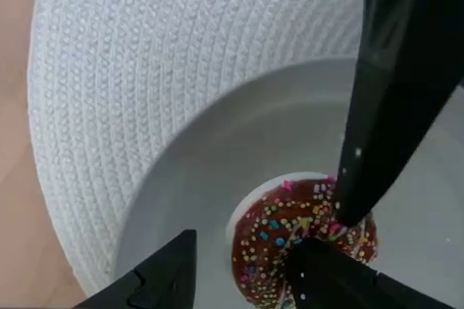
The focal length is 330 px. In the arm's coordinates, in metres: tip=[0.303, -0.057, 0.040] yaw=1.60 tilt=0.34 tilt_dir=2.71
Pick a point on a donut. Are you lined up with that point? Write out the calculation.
Donut: at (296, 240)
Where the gripper would land: (232, 244)
Error right in the picture ≈ 0.015 m
Error up in the picture ≈ 0.005 m
Picture right, in the arm's axes = (cos(yaw), sin(yaw)) = (cos(1.60), sin(1.60)) = (-0.029, 1.000)
Picture up, in the arm's axes = (-sin(yaw), cos(yaw)) = (-1.000, -0.029)
Move = error right · picture right + error up · picture up = 0.015 · (-0.029, 1.000) + 0.005 · (-1.000, -0.029) = (-0.005, 0.015) m
Target = tip + move = (0.303, -0.057) + (-0.005, 0.015) = (0.298, -0.042) m
Distance to move = √((-0.005)² + 0.015²) = 0.016 m
Lined up (within 0.02 m)? 0.016 < 0.02, so yes
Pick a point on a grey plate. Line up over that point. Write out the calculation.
Grey plate: at (177, 174)
Where the gripper would land: (232, 244)
Error right in the picture ≈ -0.014 m
Error up in the picture ≈ 0.023 m
Picture right, in the arm's axes = (cos(yaw), sin(yaw)) = (cos(1.60), sin(1.60)) = (-0.029, 1.000)
Picture up, in the arm's axes = (-sin(yaw), cos(yaw)) = (-1.000, -0.029)
Move = error right · picture right + error up · picture up = -0.014 · (-0.029, 1.000) + 0.023 · (-1.000, -0.029) = (-0.023, -0.015) m
Target = tip + move = (0.303, -0.057) + (-0.023, -0.015) = (0.280, -0.072) m
Distance to move = √((-0.023)² + (-0.015)²) = 0.027 m
Lined up before the move (within 0.02 m)? 0.027 ≥ 0.02, so no
